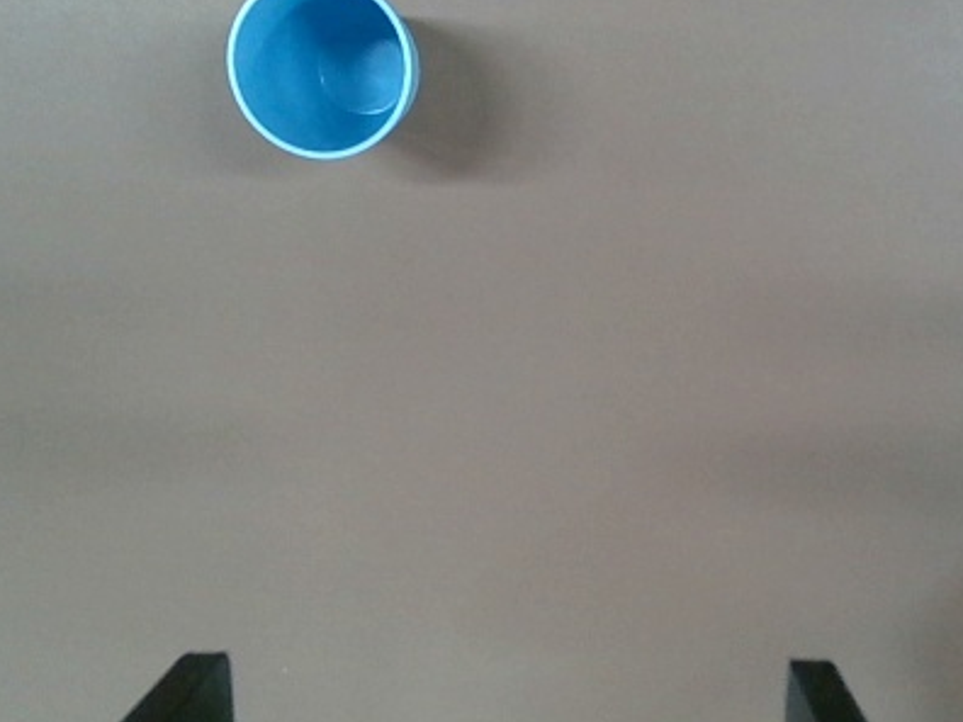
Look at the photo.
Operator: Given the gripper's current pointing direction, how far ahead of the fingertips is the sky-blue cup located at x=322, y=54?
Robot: About 357 millimeters along the axis.
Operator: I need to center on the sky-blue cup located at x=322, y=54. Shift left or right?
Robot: Going by the photo, left.
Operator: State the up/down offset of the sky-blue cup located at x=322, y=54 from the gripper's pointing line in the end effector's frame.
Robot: Just 171 millimeters up.
